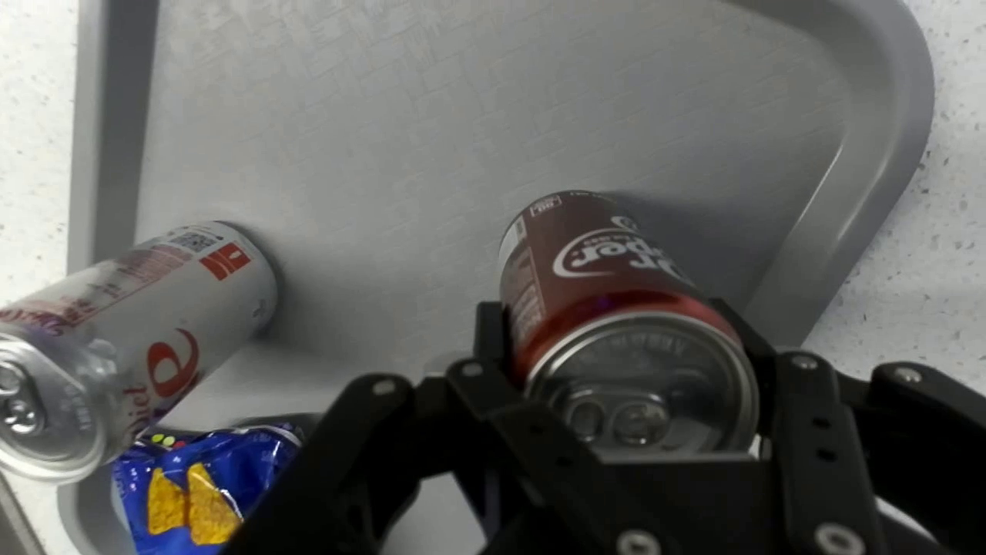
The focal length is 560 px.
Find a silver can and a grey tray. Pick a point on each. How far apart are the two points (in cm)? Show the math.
Silver can: at (118, 336), depth ≈ 17.3 cm
Grey tray: at (354, 126), depth ≈ 22.9 cm
Offset in the image plane ≈ 9.9 cm
Depth offset = 22.9 − 17.3 = 5.6 cm
Straight-line distance = √(offset in the image plane² + depth offset²) = √(9.9² + 5.6²) = 11.4 cm
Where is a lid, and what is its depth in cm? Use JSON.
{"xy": [52, 430], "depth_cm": 16.7}
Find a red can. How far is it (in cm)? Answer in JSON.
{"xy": [628, 351], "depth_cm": 12.6}
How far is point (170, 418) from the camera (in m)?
0.30
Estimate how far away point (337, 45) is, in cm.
21.9
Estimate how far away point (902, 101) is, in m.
0.19
